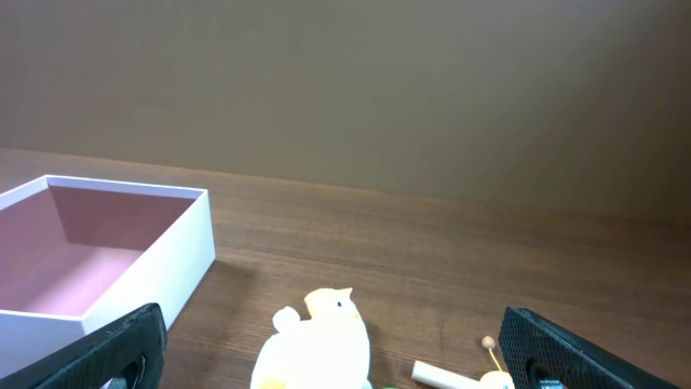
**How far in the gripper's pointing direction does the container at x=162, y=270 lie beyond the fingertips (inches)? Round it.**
7

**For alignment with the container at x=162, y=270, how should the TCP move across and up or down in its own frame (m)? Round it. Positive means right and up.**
[-0.16, -0.11]

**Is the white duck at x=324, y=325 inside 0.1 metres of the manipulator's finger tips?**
No.

